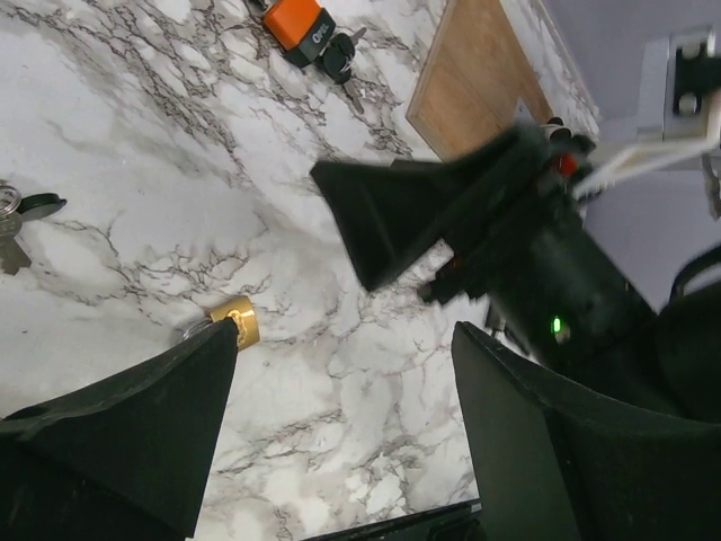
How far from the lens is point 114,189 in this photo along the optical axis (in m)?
0.255

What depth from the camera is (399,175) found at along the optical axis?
20.9 cm

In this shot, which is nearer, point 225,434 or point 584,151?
point 584,151

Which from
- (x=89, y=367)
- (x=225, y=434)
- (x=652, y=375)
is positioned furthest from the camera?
(x=225, y=434)

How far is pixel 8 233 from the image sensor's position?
0.219 meters

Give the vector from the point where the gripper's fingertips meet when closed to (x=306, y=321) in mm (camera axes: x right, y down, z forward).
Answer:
(-41, 20, 222)

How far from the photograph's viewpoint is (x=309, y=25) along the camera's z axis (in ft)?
1.038

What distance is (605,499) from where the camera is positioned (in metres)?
0.061

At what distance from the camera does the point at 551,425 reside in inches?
2.92

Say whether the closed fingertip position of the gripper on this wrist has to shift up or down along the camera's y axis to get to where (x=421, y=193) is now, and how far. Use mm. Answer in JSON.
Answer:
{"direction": "up", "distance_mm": 57}

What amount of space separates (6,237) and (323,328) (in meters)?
0.231

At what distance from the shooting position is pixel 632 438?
0.052 metres

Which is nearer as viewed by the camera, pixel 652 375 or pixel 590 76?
pixel 652 375

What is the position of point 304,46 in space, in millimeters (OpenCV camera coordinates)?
(-42, -165, 315)

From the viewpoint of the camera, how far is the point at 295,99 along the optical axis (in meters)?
0.342

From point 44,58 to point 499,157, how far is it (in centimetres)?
23.4

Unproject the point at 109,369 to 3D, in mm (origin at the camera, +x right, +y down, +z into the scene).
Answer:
(-152, 56, 262)

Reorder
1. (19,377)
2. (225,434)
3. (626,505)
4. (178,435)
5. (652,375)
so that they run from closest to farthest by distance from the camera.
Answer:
(626,505) < (178,435) < (652,375) < (19,377) < (225,434)

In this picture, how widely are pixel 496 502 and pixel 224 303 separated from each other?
0.806 feet

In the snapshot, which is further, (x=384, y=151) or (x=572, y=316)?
(x=384, y=151)

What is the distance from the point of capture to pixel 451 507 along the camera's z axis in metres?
0.583

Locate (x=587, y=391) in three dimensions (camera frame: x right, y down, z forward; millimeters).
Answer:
(45, 23, 88)

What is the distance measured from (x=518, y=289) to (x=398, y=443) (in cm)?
33.1

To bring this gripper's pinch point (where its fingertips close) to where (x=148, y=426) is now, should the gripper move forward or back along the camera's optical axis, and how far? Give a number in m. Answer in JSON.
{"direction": "back", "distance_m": 0.063}

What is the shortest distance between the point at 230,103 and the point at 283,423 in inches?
9.81

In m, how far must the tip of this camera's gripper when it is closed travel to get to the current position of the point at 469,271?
0.087

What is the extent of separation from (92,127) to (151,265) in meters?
0.084
